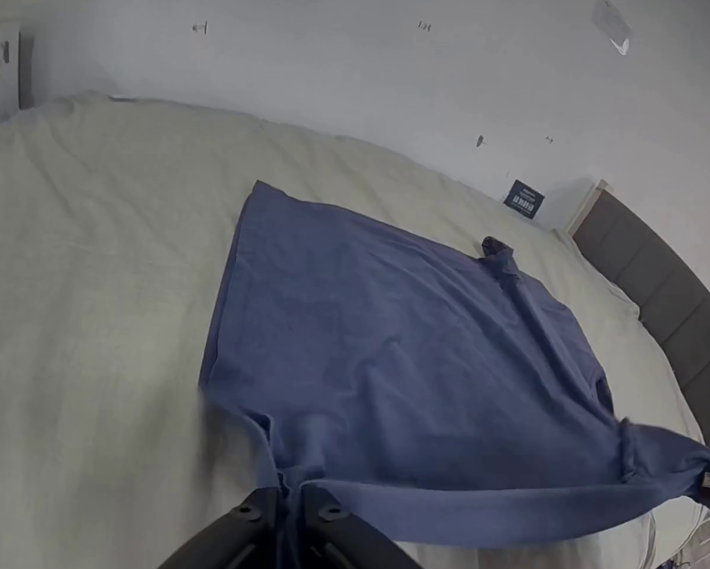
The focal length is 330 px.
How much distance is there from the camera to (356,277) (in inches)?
14.72

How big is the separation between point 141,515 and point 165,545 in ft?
0.075

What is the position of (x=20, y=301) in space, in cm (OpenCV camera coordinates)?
(-28.0, 0.0, 18.7)

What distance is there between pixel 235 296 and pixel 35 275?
0.656ft

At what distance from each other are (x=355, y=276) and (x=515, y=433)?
24.0 centimetres

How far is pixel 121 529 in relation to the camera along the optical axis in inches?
4.71

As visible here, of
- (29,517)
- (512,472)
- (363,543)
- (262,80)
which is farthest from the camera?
(262,80)

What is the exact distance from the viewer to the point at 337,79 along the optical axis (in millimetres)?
953

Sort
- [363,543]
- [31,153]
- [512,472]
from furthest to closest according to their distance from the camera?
1. [31,153]
2. [512,472]
3. [363,543]

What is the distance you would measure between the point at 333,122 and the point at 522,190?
0.780 m

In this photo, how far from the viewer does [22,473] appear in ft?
0.351

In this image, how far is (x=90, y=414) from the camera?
15.9 centimetres

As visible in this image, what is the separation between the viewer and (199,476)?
166mm

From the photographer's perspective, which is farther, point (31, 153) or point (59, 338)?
point (31, 153)

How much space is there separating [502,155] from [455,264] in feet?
2.938

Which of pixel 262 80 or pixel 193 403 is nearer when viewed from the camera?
pixel 193 403

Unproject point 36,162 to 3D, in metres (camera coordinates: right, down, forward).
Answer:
(-0.481, -0.229, 0.348)

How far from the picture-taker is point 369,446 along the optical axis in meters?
0.228

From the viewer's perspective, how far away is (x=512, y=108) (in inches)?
41.54

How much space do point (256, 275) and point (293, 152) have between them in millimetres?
454

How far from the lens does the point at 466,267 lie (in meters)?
0.527

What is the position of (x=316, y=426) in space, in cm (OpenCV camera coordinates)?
(-2.5, 9.8, 21.8)

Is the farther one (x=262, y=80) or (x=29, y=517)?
(x=262, y=80)
